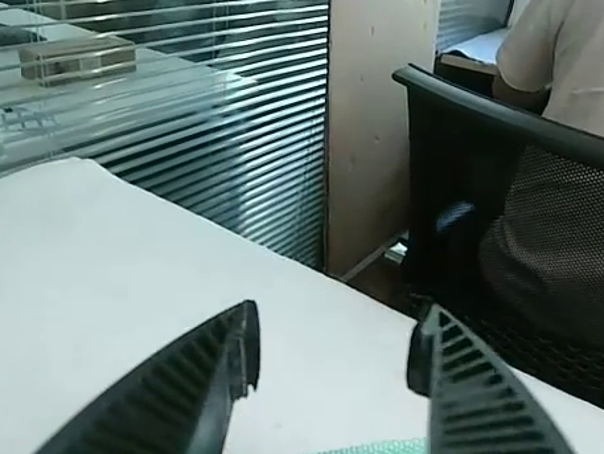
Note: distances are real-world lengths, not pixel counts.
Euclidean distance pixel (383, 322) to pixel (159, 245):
24.7 centimetres
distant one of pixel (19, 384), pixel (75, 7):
Pixel (75, 7)
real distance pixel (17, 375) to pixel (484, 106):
48.9 centimetres
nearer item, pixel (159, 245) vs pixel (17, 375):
Pixel (17, 375)
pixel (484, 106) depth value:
60.6 centimetres
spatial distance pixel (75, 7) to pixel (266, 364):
56.5 centimetres
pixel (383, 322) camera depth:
55.3 centimetres
